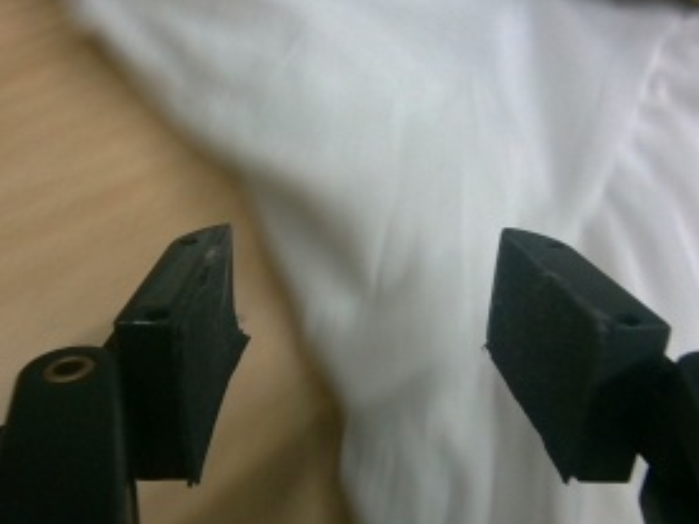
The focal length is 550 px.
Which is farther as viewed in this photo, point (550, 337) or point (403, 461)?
point (403, 461)

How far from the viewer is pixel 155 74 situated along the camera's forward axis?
18.0cm

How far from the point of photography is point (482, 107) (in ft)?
0.610

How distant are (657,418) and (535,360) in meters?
0.018

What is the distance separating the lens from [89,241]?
0.149 m

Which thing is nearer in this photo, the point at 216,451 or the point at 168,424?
the point at 168,424

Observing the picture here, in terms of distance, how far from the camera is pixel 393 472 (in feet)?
0.415

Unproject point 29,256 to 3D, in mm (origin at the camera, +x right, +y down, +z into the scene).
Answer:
(-87, -1, 144)

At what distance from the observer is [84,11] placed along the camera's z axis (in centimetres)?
19.2

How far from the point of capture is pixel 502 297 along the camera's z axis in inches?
3.77

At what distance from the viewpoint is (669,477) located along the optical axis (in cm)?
6.7

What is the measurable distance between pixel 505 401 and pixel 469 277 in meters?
0.031

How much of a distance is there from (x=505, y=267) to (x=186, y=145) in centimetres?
11.7

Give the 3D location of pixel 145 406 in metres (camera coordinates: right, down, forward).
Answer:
(-0.027, 0.019, 0.070)

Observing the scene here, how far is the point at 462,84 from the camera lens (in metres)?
0.197

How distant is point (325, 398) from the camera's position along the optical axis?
0.447 ft

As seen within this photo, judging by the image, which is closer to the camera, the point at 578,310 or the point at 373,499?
the point at 578,310

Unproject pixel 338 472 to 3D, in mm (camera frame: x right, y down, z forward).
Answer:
(-3, 49, 128)

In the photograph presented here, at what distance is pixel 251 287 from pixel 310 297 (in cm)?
1.6

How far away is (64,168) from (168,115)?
0.037m

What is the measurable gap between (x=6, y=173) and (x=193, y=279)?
0.369 ft
